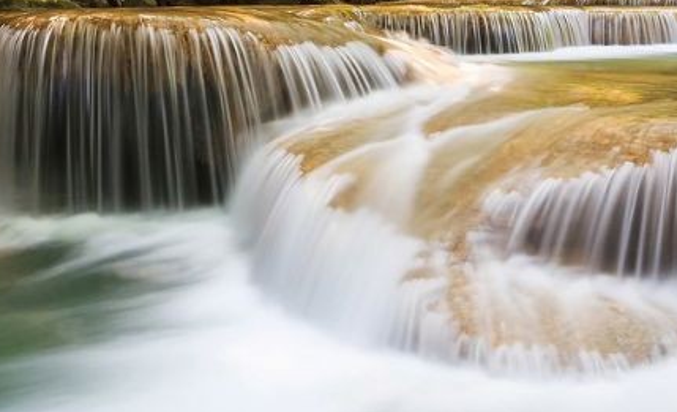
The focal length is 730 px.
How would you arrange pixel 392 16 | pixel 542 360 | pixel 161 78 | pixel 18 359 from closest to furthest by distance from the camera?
pixel 542 360 < pixel 18 359 < pixel 161 78 < pixel 392 16

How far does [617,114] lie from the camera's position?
3.76 metres

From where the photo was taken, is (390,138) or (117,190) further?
(117,190)

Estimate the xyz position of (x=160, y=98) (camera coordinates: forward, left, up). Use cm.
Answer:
(531, 127, 78)

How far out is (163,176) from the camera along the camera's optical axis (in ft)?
17.7

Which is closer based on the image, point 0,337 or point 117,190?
point 0,337

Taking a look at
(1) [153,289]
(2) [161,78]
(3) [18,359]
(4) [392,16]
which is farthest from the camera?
(4) [392,16]

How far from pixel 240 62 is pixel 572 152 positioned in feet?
9.46

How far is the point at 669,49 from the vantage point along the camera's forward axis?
27.9 ft

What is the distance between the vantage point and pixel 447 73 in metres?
6.45

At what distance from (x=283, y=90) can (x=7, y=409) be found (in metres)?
3.24

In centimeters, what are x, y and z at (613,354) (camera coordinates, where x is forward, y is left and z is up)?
(269, -103, -55)

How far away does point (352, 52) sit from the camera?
6078 mm

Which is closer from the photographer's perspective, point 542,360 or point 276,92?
point 542,360

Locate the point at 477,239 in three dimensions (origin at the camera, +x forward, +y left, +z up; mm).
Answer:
(3176, -613, -144)

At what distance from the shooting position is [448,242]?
3195mm

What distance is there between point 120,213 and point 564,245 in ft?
11.1

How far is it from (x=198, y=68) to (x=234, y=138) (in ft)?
1.84

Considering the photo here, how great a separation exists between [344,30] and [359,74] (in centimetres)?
61

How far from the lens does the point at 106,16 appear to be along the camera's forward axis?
5.50m

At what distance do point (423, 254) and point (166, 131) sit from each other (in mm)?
2770

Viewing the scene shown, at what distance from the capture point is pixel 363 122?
5.02 metres

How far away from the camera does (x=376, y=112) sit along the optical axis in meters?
5.35
